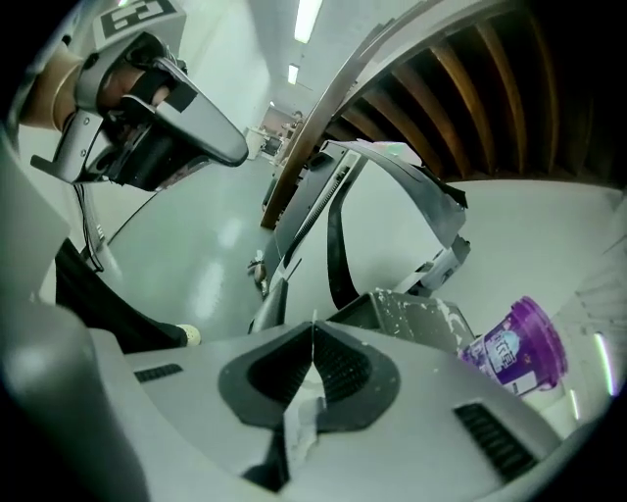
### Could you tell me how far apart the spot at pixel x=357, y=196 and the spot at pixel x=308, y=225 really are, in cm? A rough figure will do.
22 cm

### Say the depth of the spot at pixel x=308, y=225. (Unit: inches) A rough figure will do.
It's about 22 in away.

